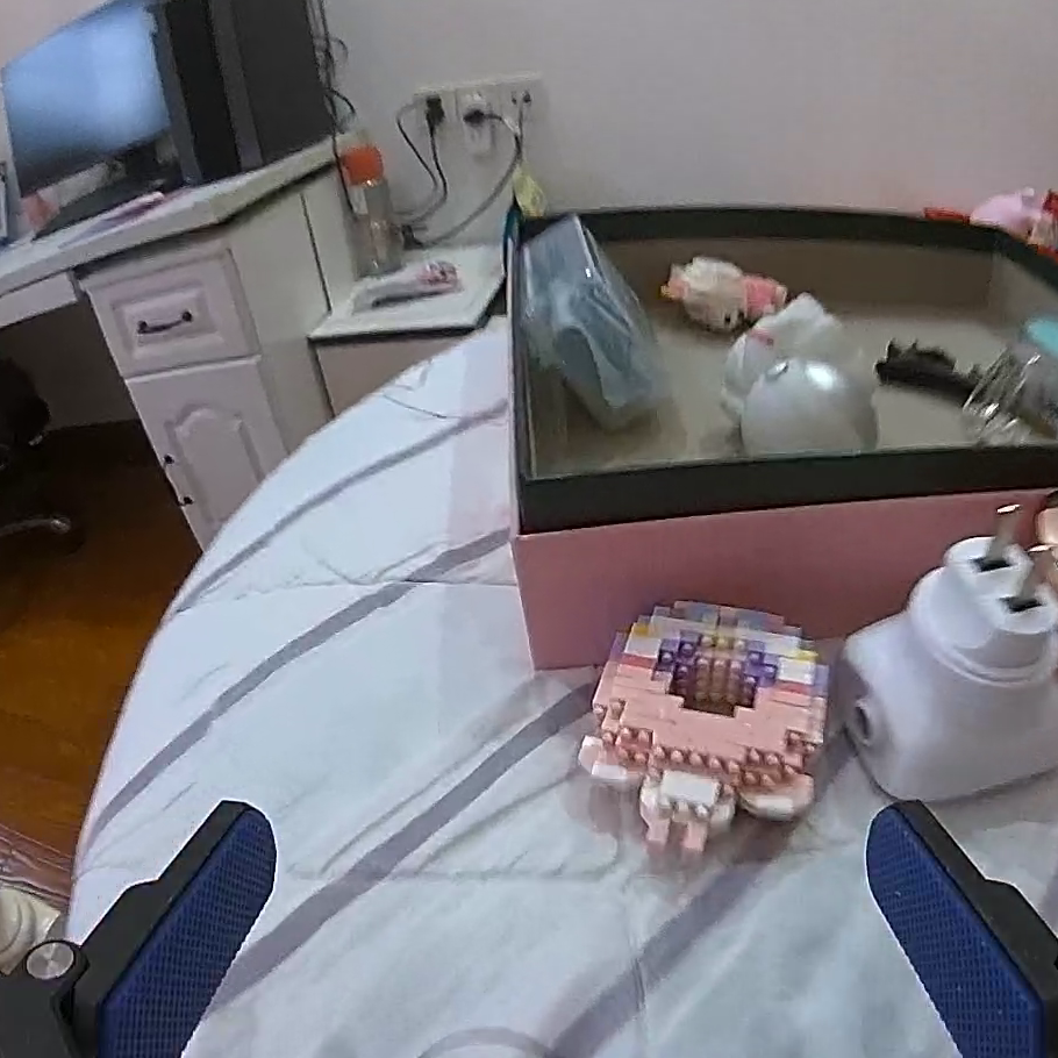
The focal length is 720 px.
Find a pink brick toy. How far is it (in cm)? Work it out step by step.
Location: (713, 698)
Edges: (594, 709), (819, 749)
Size in the image = √((819 - 594)² + (749 - 709)²) = 229 px
Actual size ≈ 5.1 cm
Depth = focal length · actual size / size in the image = 720 · 5.1 / 229 = 16.0 cm
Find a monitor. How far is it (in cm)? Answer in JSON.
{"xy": [80, 99], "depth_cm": 96.1}
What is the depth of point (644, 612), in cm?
17.9
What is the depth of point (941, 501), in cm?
15.9
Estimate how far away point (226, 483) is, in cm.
116.3
